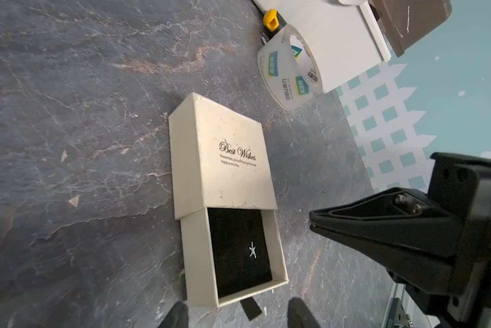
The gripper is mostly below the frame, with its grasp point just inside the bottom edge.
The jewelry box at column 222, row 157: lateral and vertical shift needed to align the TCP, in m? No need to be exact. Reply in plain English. Just 0.01 metres left and 0.03 metres up.
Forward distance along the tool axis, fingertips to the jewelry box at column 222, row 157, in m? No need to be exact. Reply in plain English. Close to 0.09 metres.
